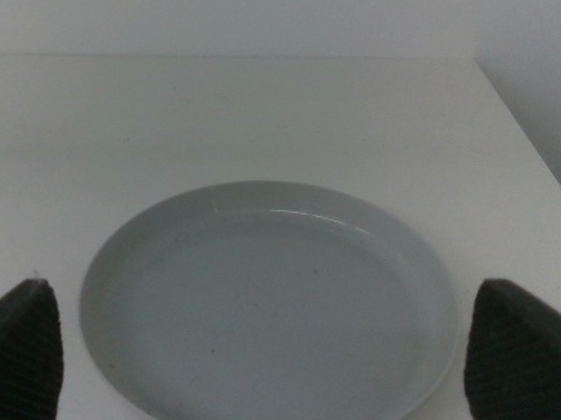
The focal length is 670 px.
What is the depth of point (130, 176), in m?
0.46
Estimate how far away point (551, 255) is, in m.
0.40
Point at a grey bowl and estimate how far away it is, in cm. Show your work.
Pixel: (267, 286)
Endpoints: (81, 300), (457, 300)
Span in pixels = 457 - 81 = 376 px
Real span ~ 18.7 cm
Distance = focal length * real span / span in pixels = 670 * 18.7 / 376 = 33.3 cm
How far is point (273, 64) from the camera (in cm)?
62.0
